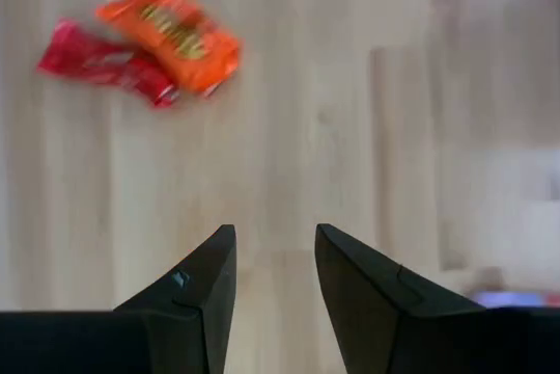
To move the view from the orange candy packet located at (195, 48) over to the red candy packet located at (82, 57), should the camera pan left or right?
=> Left.
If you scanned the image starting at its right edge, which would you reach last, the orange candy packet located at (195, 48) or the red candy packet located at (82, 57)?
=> The red candy packet.
